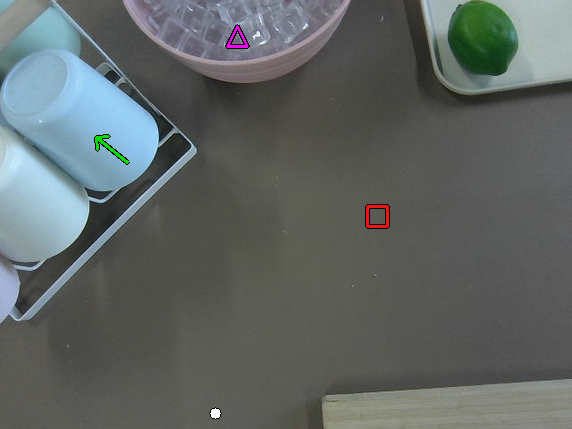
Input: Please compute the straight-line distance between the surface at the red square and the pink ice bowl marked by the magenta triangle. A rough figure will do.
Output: Approximately 20 centimetres.
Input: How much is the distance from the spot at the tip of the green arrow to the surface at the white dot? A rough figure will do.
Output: Approximately 25 centimetres.
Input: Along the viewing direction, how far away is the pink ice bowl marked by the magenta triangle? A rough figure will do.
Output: Approximately 35 centimetres.
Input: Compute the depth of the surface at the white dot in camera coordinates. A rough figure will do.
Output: Approximately 36 centimetres.
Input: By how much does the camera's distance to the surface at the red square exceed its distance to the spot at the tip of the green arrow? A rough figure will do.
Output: Approximately 11 centimetres.
